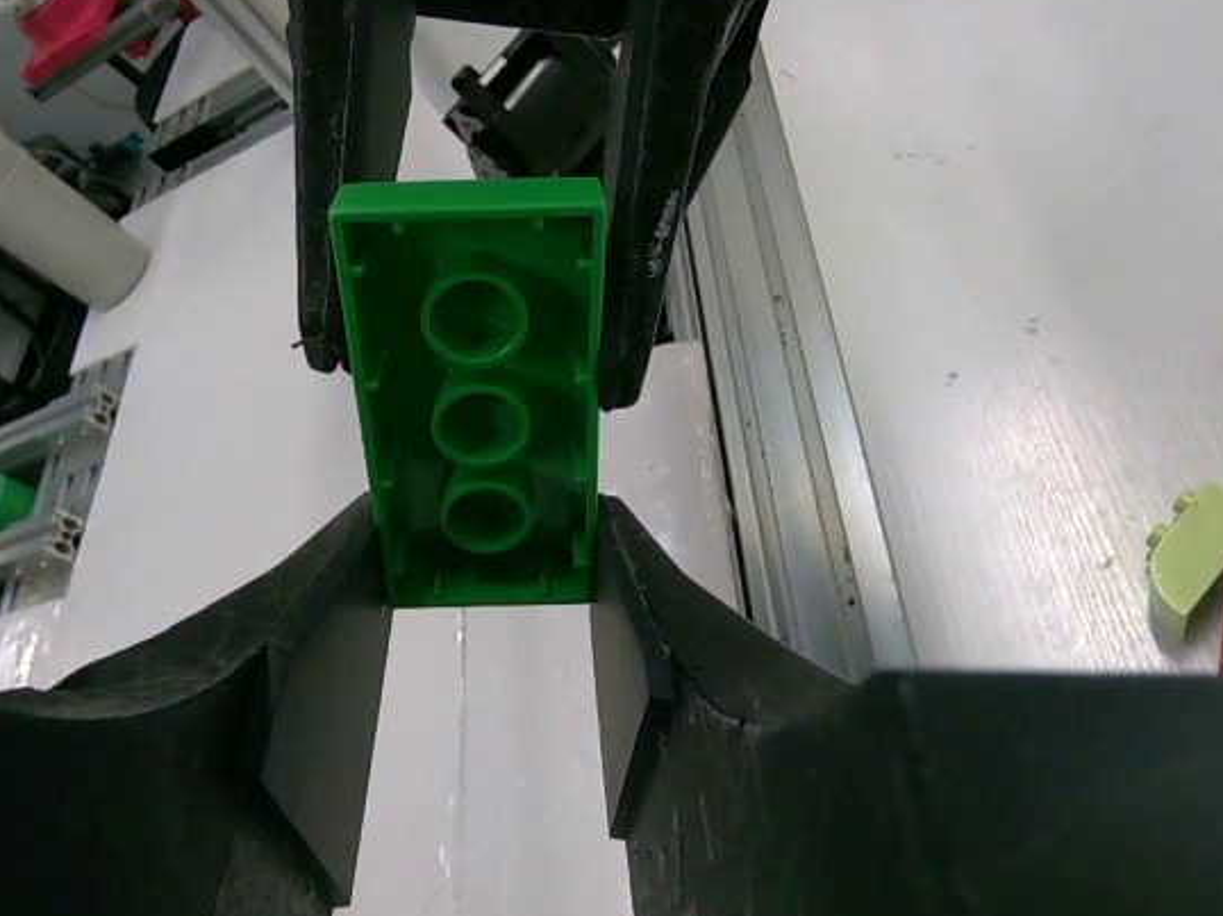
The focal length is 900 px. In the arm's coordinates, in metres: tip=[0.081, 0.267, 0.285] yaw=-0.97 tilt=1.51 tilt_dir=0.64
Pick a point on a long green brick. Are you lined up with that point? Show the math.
Long green brick: pixel (469, 278)
Spot straight below the gripper: (491, 512)
Gap right in the picture ≈ 0.026 m (measured in the arm's xy plane; from this camera angle, the point appears left of the landing spot)
Gap up in the picture ≈ 0.001 m
Picture right, in the arm's axes = (cos(yaw), sin(yaw)) = (cos(-0.97), sin(-0.97)) = (0.565, -0.825)
Picture up, in the arm's axes = (-sin(yaw), cos(yaw)) = (0.825, 0.565)
Move = gap right × picture right + gap up × picture up = 0.026 × (0.565, -0.825) + 0.001 × (0.825, 0.565) = (0.016, -0.021) m
Goal = tip + move = (0.081, 0.267) + (0.016, -0.021) = (0.097, 0.246) m
Length of the move = √(0.016² + (-0.021)²) = 0.026 m
Lined up (within 0.02 m)? 0.026 ≥ 0.02, so no
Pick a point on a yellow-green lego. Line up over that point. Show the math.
Yellow-green lego: pixel (1192, 553)
Spot straight below the gripper: (491, 512)
Gap right in the picture ≈ 0.134 m
Gap up in the picture ≈ 0.063 m (measured in the arm's xy plane; from this camera angle, the point appears below the landing spot)
Picture right, in the arm's axes = (cos(yaw), sin(yaw)) = (cos(-0.97), sin(-0.97)) = (0.565, -0.825)
Picture up, in the arm's axes = (-sin(yaw), cos(yaw)) = (0.825, 0.565)
Move = gap right × picture right + gap up × picture up = 0.134 × (0.565, -0.825) + 0.063 × (0.825, 0.565) = (0.128, -0.075) m
Goal = tip + move = (0.081, 0.267) + (0.128, -0.075) = (0.209, 0.192) m
Length of the move = √(0.128² + (-0.075)²) = 0.148 m
Already lined up (within 0.02 m)? 0.148 ≥ 0.02, so no
